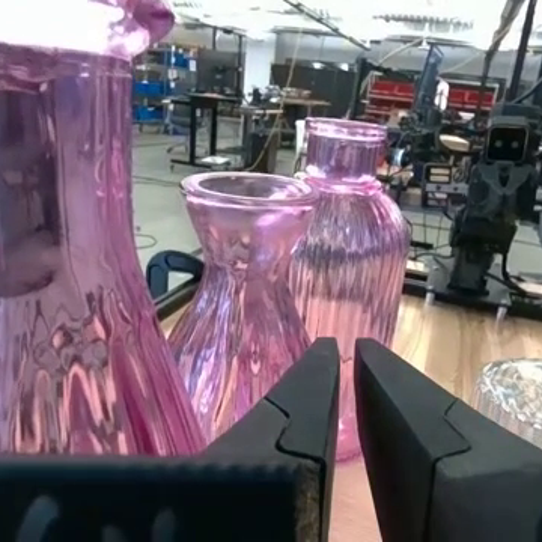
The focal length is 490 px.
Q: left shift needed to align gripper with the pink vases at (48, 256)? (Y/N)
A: Y
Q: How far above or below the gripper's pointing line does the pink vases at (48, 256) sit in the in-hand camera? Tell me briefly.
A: 3.5 centimetres up relative to the gripper axis.
